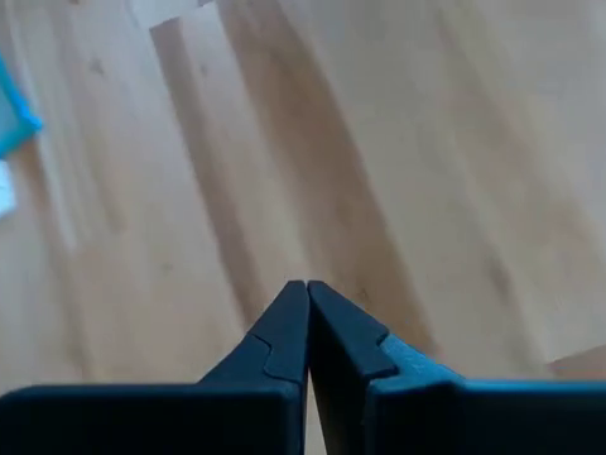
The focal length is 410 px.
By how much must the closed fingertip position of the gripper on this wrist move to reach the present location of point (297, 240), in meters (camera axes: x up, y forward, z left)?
(0.012, 0.106, 0.006)

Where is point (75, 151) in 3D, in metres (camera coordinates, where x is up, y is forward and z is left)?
(0.046, 0.235, 0.137)

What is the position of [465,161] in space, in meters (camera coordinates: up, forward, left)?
(0.034, 0.214, -0.082)

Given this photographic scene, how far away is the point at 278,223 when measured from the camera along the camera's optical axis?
21.8 cm

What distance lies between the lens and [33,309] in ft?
0.733

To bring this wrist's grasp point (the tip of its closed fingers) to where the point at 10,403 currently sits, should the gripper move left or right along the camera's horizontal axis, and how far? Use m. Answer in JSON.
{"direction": "left", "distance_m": 0.026}

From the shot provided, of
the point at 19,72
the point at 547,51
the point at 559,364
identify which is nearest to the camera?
the point at 559,364

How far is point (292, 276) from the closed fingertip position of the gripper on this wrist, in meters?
0.104

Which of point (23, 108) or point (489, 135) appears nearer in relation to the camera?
point (489, 135)

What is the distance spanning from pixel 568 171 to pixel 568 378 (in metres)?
0.098

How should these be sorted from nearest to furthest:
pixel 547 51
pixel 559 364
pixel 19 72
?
pixel 559 364 < pixel 547 51 < pixel 19 72

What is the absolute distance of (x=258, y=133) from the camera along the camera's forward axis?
0.226 m

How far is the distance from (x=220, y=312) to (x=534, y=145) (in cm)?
18.1

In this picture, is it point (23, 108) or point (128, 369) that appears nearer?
point (128, 369)

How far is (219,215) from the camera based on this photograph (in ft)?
0.727

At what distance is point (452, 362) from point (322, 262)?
0.078m

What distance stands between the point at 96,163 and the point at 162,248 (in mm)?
67

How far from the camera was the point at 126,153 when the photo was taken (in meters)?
0.232

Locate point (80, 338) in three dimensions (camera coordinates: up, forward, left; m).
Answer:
(-0.062, 0.219, 0.125)

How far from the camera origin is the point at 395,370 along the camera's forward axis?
6.2 cm

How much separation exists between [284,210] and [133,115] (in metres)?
0.108

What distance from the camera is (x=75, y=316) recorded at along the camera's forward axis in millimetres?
221

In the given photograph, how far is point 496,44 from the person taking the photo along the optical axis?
0.726ft

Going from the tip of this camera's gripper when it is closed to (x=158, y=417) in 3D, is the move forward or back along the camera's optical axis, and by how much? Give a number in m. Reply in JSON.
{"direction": "back", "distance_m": 0.077}

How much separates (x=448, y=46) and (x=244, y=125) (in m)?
0.118

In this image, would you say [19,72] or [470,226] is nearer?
[470,226]

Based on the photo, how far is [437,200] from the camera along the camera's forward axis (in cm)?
21.3
